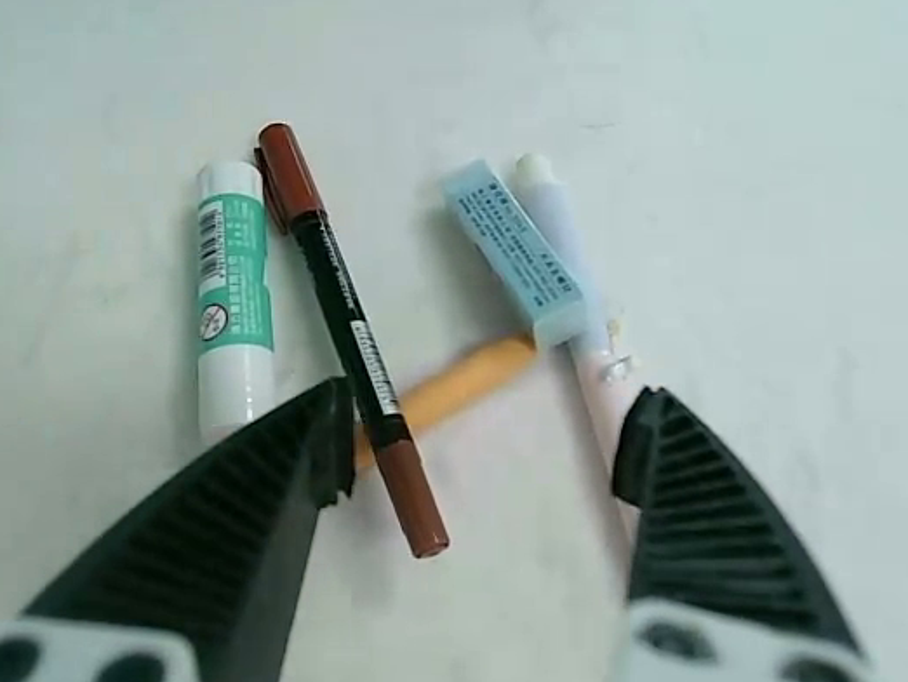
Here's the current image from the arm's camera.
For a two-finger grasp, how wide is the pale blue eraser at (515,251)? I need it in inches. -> Looks like 0.6 inches.
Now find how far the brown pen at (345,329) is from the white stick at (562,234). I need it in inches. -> Close to 2.6 inches.
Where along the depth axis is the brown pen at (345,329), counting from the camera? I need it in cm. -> Estimated at 19.3 centimetres.
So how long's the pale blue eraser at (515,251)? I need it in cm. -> Around 5.5 centimetres long.
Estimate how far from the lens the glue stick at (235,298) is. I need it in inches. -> Somewhere near 7.7 inches.
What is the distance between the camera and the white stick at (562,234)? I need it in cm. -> About 21.1 centimetres from the camera.
